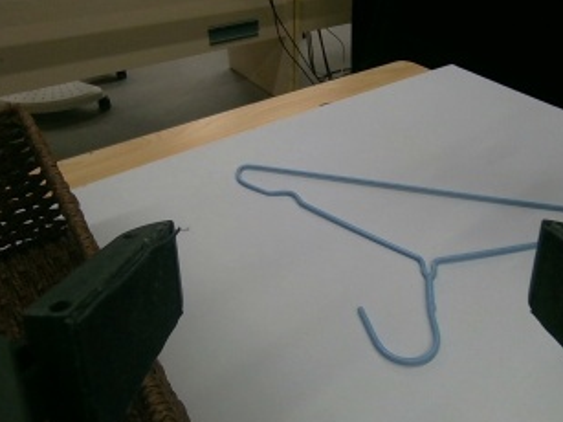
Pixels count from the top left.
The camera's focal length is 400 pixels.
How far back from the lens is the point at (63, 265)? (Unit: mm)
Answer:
Approx. 331 mm.
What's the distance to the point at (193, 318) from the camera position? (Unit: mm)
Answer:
Approx. 295 mm.
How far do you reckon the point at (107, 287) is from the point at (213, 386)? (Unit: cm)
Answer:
Approx. 21.2 cm.
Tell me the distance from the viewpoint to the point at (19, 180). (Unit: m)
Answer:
Approx. 0.319 m.
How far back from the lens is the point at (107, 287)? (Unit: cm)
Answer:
Approx. 6.9 cm.
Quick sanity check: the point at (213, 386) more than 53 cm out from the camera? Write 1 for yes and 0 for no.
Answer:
0
